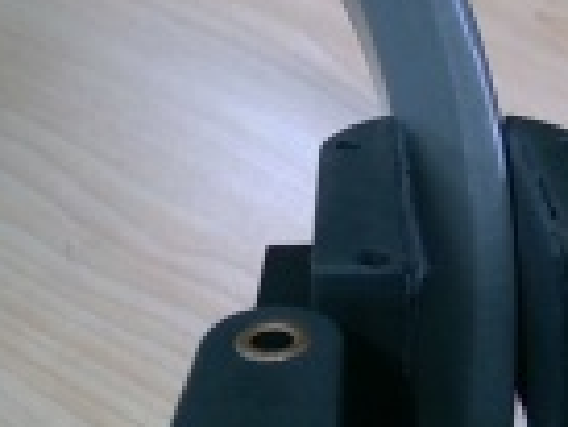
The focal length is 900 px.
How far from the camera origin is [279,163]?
35.7 cm

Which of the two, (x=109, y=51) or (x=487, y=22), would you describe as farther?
(x=109, y=51)

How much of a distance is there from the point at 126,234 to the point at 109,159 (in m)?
0.038

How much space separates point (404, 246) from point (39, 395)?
271 millimetres

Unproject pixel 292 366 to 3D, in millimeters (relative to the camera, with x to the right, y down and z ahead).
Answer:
(1, 11, 68)

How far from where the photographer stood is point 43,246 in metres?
0.360

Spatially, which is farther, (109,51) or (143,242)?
(109,51)

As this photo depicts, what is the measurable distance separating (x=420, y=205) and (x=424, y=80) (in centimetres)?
1.5

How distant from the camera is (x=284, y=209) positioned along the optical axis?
1.132 ft

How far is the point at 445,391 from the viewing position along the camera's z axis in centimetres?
9.1

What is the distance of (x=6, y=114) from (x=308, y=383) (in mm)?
363

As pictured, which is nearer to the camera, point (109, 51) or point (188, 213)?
point (188, 213)

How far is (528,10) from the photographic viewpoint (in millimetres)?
373

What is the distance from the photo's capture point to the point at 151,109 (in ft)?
1.270

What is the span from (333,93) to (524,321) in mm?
288

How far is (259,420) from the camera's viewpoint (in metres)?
0.063

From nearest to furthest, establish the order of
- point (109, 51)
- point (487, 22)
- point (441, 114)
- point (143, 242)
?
1. point (441, 114)
2. point (143, 242)
3. point (487, 22)
4. point (109, 51)

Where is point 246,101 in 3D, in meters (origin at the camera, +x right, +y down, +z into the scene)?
(-0.015, -0.047, 0.379)

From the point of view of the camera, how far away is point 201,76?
39.1 centimetres

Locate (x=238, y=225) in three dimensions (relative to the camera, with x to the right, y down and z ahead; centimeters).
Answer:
(-1.6, 0.4, 34.6)

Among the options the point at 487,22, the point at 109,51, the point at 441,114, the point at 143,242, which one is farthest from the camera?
the point at 109,51

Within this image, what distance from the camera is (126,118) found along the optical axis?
387mm

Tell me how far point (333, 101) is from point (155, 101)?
0.078 meters
